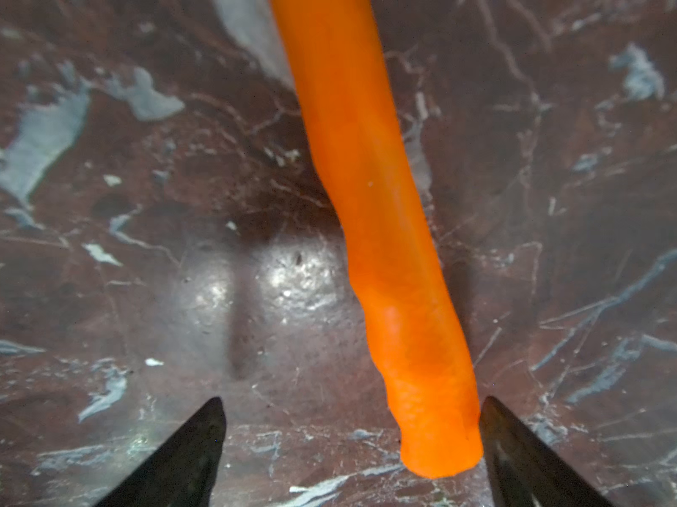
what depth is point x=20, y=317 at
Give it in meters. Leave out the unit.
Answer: 0.09
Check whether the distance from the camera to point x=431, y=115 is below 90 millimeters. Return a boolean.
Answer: True
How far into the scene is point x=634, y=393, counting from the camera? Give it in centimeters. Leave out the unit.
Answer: 12
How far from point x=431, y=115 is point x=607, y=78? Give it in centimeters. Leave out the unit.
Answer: 4
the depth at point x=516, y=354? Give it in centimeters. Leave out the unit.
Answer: 10
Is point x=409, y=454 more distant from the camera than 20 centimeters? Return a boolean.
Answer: False
